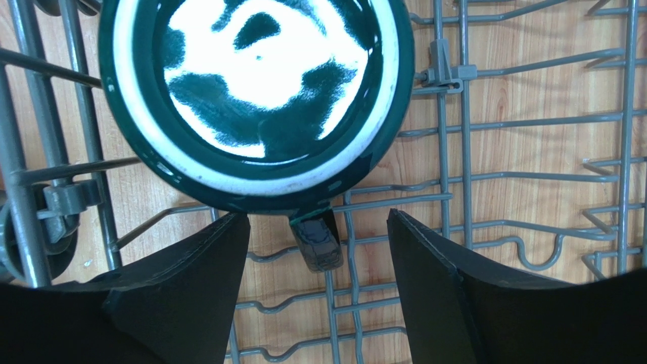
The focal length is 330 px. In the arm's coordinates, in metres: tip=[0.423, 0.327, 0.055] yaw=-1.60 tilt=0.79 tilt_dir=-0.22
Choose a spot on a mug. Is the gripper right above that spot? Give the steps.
Mug: pixel (257, 86)
Where the gripper would land: (317, 218)
Error right in the image ≈ -0.025 m
Error up in the image ≈ 0.048 m
Image right, in the arm's axes = (cos(yaw), sin(yaw)) = (cos(-1.60), sin(-1.60)) = (-0.029, -1.000)
Image up, in the arm's axes = (-sin(yaw), cos(yaw)) = (1.000, -0.029)
Move = error right * image right + error up * image up = -0.025 * (-0.029, -1.000) + 0.048 * (1.000, -0.029) = (0.049, 0.024) m
New position = tip + move = (0.423, 0.327) + (0.049, 0.024) = (0.472, 0.351) m
Length of the move = sqrt(0.049^2 + 0.024^2) = 0.055 m
Lined up (within 0.02 m)? 0.055 >= 0.02, so no
